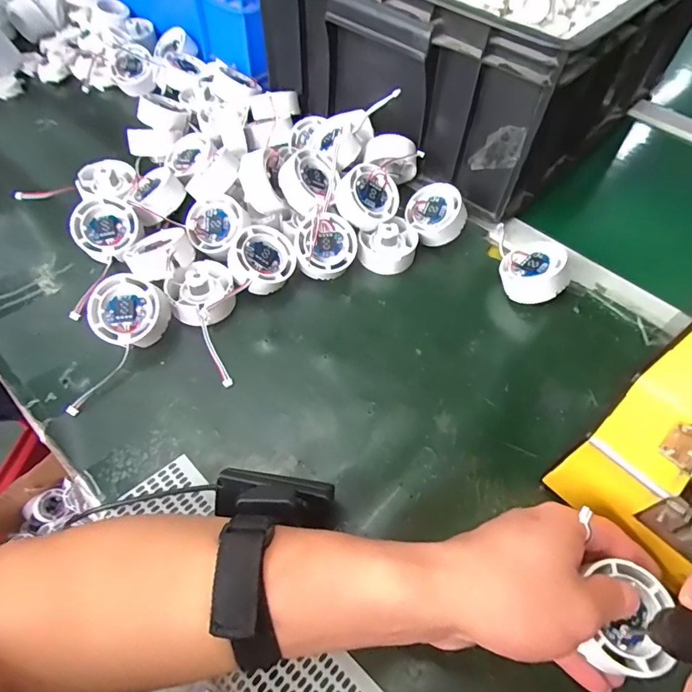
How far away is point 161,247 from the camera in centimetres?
38.4

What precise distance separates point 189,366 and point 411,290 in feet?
0.676

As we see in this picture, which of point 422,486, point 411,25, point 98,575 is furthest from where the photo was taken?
point 411,25

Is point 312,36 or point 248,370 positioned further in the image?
point 312,36

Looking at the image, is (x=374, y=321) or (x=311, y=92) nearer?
(x=374, y=321)

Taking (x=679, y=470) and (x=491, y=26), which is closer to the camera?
(x=679, y=470)

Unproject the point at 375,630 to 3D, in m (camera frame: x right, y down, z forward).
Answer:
(0.013, 0.130, 0.214)

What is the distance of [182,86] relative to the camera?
1.866 feet

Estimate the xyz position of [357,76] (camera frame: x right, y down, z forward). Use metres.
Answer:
(0.012, -0.283, 0.490)

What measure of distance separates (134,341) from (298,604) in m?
0.233

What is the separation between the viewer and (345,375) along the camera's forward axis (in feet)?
1.208

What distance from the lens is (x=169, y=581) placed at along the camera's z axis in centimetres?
21.3

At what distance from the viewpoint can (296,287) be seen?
16.62 inches

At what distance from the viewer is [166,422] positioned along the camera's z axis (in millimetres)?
340

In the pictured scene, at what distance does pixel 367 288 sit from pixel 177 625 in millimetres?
298

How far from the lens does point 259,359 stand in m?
0.369

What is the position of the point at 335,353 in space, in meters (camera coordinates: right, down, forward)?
(-0.008, 0.006, 0.381)

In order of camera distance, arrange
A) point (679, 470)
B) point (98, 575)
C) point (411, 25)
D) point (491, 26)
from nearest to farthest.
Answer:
point (98, 575) < point (679, 470) < point (491, 26) < point (411, 25)

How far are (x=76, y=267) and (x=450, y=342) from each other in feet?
1.130

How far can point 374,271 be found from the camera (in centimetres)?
43.0

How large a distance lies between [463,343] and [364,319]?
0.087 m

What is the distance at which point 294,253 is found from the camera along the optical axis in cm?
40.9

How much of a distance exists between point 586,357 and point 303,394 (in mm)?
232
